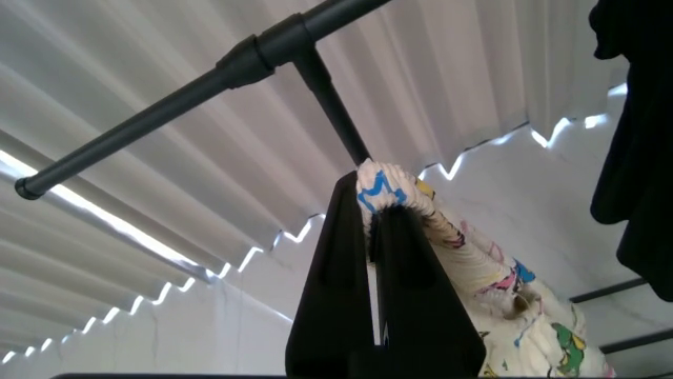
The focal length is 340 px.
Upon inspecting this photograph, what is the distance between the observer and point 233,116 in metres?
1.077

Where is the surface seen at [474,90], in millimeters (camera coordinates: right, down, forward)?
(502, -367, 1197)

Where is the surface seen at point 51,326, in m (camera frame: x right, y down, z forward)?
(-1.459, 0.686, 1.779)

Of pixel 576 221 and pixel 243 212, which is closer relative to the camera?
pixel 576 221

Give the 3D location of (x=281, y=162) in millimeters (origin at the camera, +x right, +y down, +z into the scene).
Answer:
(-187, -116, 1269)

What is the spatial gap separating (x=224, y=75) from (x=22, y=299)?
191.8 centimetres

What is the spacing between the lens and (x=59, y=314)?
1.710 metres

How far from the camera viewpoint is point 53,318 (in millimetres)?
1722

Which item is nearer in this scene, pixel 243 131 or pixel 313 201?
pixel 243 131

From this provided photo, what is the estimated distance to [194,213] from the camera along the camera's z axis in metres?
1.359

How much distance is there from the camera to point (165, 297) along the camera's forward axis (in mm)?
1726

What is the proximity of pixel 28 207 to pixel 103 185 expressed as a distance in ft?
0.897

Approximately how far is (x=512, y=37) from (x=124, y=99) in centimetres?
118.7

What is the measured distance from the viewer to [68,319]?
1.761 m

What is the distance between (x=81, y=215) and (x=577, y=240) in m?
1.689

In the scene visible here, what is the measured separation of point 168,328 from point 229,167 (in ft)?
3.005

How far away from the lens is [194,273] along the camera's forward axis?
1621mm

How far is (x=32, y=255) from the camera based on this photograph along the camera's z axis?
1.320 meters

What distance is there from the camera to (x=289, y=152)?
1.239 metres

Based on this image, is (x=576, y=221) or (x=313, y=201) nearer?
(x=576, y=221)

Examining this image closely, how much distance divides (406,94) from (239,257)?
1.053m
